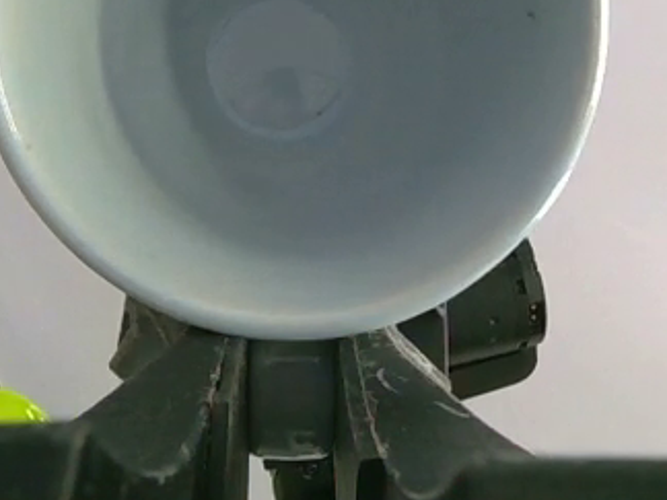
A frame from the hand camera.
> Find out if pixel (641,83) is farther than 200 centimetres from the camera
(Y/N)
N
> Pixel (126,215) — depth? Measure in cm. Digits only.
11.7
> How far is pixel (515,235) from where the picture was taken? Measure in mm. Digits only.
119
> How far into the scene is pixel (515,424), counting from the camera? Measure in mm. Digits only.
765
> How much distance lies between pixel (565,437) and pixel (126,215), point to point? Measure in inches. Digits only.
28.2
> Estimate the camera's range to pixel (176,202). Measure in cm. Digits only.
12.9
